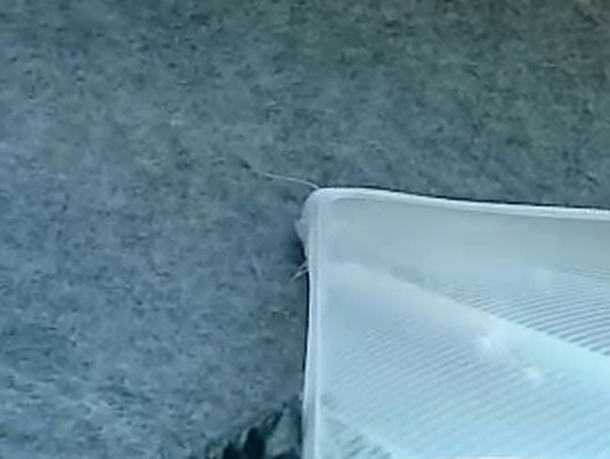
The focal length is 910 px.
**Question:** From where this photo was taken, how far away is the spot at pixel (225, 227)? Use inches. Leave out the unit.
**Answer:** 12.0

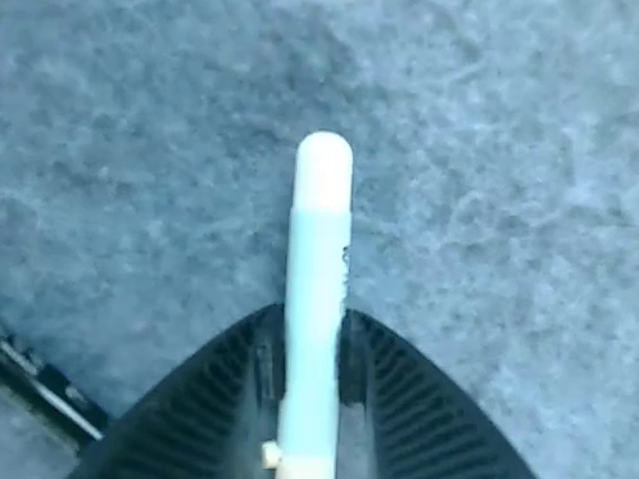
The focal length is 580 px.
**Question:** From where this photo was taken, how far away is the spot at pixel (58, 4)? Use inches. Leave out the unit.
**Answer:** 4.9

